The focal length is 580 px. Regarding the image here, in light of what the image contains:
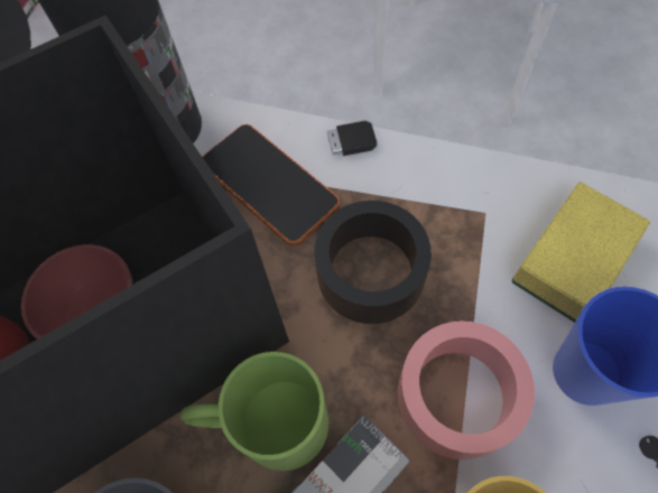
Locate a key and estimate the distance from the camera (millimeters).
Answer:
[657, 454], 466 millimeters

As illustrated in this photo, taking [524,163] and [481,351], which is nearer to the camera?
[481,351]

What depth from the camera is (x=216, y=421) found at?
467mm

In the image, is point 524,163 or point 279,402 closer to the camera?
point 279,402

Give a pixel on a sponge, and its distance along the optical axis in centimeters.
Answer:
[581, 251], 50.9 centimeters

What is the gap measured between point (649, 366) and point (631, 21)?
1.714 meters

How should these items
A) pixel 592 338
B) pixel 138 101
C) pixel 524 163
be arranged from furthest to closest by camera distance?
pixel 524 163, pixel 592 338, pixel 138 101

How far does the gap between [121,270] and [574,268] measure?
0.404 metres

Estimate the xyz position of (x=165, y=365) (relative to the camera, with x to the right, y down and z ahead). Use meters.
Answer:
(-0.114, 0.083, 0.403)

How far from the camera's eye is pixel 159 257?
1.836 feet

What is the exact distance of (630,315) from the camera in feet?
1.486

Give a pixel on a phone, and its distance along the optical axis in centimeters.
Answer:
(271, 184), 58.5 centimeters

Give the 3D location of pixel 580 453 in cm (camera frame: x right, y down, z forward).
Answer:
(20.6, 17.0, 47.1)

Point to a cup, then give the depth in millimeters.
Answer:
[624,349], 481 millimeters

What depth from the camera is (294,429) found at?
484 millimetres

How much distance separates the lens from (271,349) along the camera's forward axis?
508 mm

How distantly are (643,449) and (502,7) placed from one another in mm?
1689

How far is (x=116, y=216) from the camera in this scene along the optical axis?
1.841 ft

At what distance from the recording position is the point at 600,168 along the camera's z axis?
1.572m

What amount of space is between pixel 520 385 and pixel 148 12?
16.58 inches

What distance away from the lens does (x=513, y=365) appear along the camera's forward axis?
45.6cm
